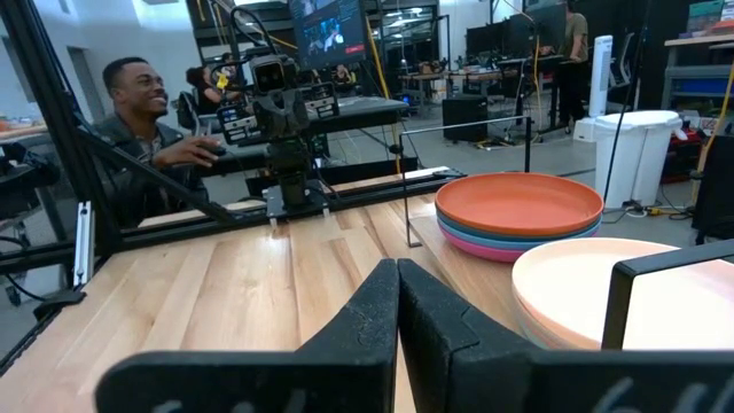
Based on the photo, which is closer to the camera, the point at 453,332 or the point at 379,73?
the point at 453,332

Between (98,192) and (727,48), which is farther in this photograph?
(727,48)

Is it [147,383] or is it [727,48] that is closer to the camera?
[147,383]

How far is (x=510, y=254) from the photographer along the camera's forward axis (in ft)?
1.318

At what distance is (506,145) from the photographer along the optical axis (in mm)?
3810

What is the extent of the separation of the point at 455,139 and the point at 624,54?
1.828 m

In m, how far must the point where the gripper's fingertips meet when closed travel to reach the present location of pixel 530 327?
0.231

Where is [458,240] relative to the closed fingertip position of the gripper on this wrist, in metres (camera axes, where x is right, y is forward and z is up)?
(0.099, 0.329, -0.019)

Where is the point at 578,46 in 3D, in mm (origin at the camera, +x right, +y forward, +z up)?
(2012, 3470, 1525)

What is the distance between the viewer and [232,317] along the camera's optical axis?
1.550 feet

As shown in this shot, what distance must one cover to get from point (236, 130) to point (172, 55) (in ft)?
15.035

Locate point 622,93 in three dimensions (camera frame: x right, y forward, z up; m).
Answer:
(2.649, 3.793, 1.184)

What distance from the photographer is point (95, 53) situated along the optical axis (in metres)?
4.146

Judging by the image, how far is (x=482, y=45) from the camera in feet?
14.735

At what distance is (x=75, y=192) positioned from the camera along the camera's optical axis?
2.148 feet

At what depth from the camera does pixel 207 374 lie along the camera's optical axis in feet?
0.115

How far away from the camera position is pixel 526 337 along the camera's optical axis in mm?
305

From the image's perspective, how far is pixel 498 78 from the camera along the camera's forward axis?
3.788 m

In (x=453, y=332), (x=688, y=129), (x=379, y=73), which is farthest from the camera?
(x=688, y=129)

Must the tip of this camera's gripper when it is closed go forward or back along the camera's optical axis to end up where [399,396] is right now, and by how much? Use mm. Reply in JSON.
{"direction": "forward", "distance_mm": 222}

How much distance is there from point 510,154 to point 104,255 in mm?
3486

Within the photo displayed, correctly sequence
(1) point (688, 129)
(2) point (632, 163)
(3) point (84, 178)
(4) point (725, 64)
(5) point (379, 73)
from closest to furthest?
1. (3) point (84, 178)
2. (5) point (379, 73)
3. (2) point (632, 163)
4. (1) point (688, 129)
5. (4) point (725, 64)

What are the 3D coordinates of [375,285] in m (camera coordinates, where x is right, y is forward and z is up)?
(0.002, 0.087, -0.018)

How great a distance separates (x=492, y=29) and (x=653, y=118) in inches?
99.27

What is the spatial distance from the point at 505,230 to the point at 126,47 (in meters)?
5.122

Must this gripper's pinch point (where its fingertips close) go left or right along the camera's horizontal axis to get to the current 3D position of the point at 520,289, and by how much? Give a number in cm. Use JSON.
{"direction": "right", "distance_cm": 12.1}

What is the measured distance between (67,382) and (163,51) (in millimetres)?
4826
